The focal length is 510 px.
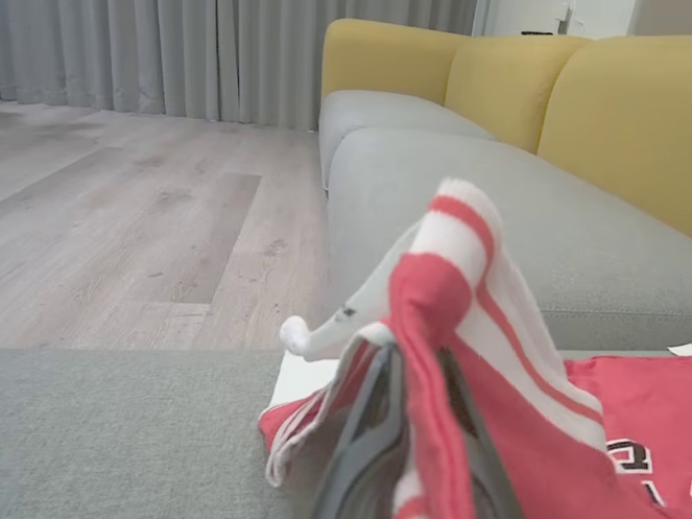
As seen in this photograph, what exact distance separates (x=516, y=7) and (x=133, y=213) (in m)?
2.111

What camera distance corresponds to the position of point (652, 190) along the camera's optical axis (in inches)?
37.61

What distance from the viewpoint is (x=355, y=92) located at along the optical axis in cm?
244.9

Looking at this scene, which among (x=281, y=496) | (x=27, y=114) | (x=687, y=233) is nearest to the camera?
(x=281, y=496)

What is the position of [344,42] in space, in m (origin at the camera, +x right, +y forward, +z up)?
(0.002, 2.629, 1.050)

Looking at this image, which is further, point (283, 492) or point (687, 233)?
point (687, 233)

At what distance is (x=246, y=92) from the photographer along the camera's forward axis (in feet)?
11.307

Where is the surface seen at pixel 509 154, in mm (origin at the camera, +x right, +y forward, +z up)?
(396, 1235, 256)

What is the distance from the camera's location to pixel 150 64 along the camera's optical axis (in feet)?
11.032

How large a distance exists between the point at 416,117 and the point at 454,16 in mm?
1953

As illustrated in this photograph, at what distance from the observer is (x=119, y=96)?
11.195ft

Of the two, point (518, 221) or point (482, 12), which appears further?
point (482, 12)

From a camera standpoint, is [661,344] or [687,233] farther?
[687,233]

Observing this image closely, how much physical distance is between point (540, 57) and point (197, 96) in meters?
2.428

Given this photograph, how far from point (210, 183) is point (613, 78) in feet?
4.833

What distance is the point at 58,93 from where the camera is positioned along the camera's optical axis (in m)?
3.388

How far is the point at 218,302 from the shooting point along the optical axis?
1179mm

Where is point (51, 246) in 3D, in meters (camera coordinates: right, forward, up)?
(-0.742, 1.394, 0.027)

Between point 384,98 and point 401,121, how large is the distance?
64.1 cm

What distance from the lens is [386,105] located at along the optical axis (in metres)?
1.969

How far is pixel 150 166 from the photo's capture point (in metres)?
2.247

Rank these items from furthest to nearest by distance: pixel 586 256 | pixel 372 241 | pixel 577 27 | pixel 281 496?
pixel 577 27
pixel 372 241
pixel 586 256
pixel 281 496

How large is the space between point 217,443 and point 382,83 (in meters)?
2.602
